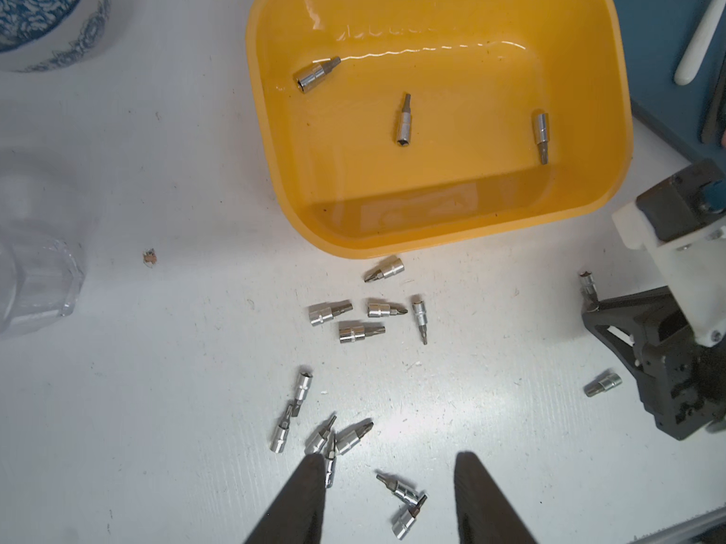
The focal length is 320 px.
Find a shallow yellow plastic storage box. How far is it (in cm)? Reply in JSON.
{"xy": [496, 51], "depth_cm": 26.7}
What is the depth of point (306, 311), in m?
0.252
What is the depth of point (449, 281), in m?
0.274
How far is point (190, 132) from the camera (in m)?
0.234
